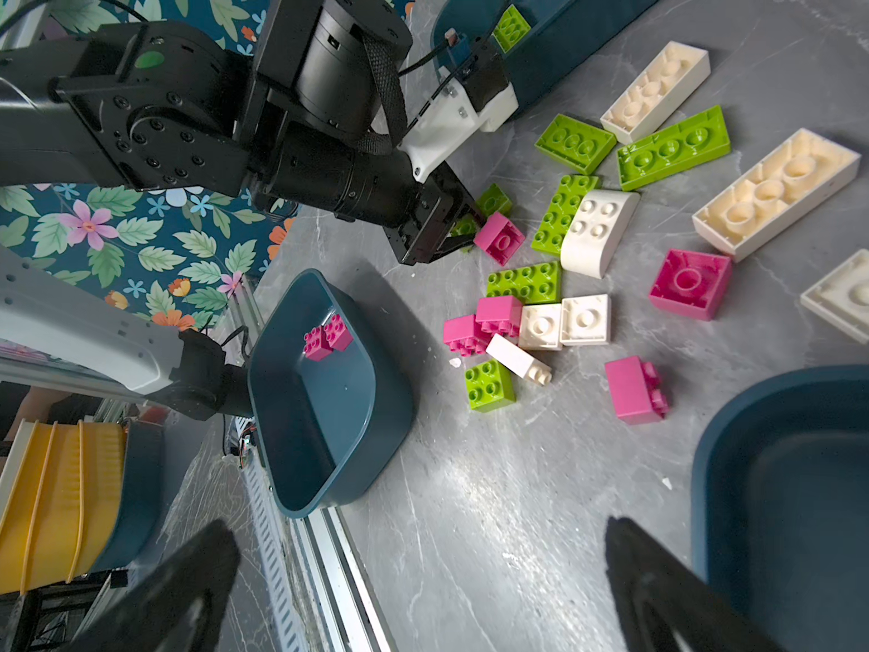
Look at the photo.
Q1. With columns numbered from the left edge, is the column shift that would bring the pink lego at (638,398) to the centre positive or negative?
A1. Negative.

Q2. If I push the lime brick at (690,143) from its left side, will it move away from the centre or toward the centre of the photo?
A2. Away from the centre.

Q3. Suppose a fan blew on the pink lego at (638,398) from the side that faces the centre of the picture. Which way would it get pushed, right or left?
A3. Right.

